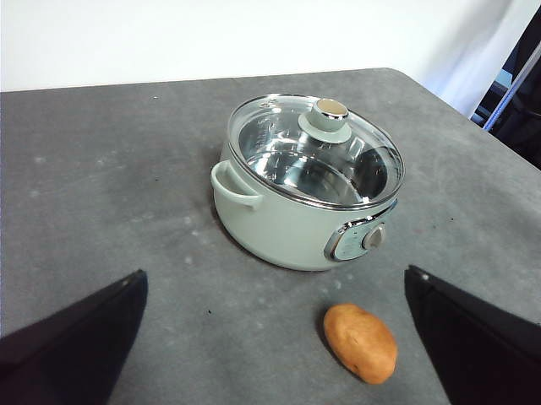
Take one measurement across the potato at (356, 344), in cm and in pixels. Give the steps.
Real size ~ 6.3 cm
Edges: (341, 360), (381, 320)
Size in pixels = sqrt((381 - 341)**2 + (360 - 320)**2) = 57 px
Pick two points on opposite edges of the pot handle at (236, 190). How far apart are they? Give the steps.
Real size ~ 6.7 cm
Edges: (214, 167), (253, 209)
Size in pixels = sqrt((253 - 214)**2 + (209 - 167)**2) = 57 px
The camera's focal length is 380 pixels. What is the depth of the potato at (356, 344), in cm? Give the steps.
Depth = focal length * real size / size in pixels = 380 * 6.3 / 57 = 42.0 cm
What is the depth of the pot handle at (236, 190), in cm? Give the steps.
Depth = focal length * real size / size in pixels = 380 * 6.7 / 57 = 44.7 cm
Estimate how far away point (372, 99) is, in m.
0.96
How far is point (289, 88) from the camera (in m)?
0.91
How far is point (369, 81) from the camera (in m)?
1.04
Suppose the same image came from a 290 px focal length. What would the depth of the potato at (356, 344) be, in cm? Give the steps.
Depth = focal length * real size / size in pixels = 290 * 6.3 / 57 = 32.1 cm
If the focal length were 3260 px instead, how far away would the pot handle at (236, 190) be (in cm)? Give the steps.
Depth = focal length * real size / size in pixels = 3260 * 6.7 / 57 = 383.2 cm
